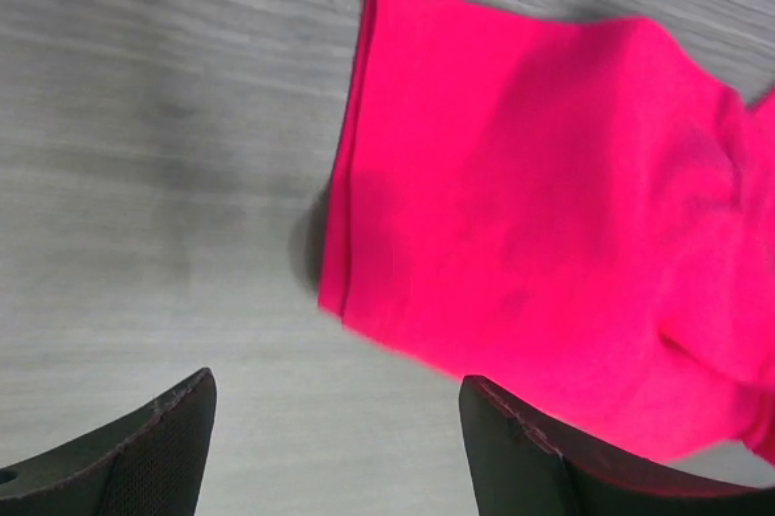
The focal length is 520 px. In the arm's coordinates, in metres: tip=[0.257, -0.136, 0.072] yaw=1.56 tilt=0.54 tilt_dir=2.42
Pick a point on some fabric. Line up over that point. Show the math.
Fabric: pixel (553, 208)
Spot straight below the gripper: (287, 303)
Gap right in the picture ≈ 0.104 m
Gap up in the picture ≈ 0.031 m
Picture right, in the arm's axes = (cos(yaw), sin(yaw)) = (cos(1.56), sin(1.56)) = (0.011, 1.000)
Picture up, in the arm's axes = (-sin(yaw), cos(yaw)) = (-1.000, 0.011)
Move = gap right · picture right + gap up · picture up = 0.104 · (0.011, 1.000) + 0.031 · (-1.000, 0.011) = (-0.030, 0.104) m
Goal = tip + move = (0.257, -0.136) + (-0.030, 0.104) = (0.227, -0.032) m
Distance to move = √((-0.030)² + 0.104²) = 0.108 m
Lined up already (within 0.02 m)? 0.108 ≥ 0.02, so no
